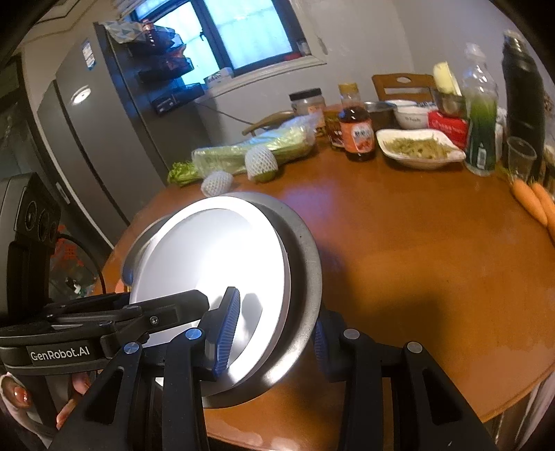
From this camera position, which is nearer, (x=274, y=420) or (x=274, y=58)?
(x=274, y=420)

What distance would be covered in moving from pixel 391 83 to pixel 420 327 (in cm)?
127.8

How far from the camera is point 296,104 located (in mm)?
501

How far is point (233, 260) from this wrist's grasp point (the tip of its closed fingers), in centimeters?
3.5

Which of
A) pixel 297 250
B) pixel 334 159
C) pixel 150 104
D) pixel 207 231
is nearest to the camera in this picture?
pixel 297 250

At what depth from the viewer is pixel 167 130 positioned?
95.8cm

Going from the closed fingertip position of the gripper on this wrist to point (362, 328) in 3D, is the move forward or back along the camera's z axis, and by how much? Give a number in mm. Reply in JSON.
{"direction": "forward", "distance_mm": 28}

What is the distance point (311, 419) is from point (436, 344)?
0.114 m

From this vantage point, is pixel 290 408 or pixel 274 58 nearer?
pixel 290 408

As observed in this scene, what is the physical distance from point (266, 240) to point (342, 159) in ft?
1.192

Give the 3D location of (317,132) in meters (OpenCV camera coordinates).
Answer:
(0.117, -0.279, 0.515)

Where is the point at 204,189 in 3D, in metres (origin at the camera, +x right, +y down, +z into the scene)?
(-0.138, -0.096, 0.403)

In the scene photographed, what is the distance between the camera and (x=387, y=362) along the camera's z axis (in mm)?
63

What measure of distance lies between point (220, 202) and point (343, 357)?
3.95 inches

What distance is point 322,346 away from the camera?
7.8 centimetres

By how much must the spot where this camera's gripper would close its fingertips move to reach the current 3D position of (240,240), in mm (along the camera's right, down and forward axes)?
(-21, -34, 0)

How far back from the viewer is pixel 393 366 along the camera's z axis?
6.1cm

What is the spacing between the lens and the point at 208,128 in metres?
1.341

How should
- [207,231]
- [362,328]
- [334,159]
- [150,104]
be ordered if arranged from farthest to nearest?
[150,104]
[334,159]
[362,328]
[207,231]

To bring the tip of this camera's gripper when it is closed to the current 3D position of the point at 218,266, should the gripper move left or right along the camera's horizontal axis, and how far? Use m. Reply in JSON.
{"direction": "left", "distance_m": 0.039}

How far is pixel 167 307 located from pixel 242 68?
1562 mm

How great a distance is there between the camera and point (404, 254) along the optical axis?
193mm

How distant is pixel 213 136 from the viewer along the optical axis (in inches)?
54.54

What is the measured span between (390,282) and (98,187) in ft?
4.848

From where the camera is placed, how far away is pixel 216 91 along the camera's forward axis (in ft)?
3.804

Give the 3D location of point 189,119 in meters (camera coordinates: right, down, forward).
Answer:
(-0.545, -0.765, 1.161)

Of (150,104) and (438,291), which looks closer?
(438,291)
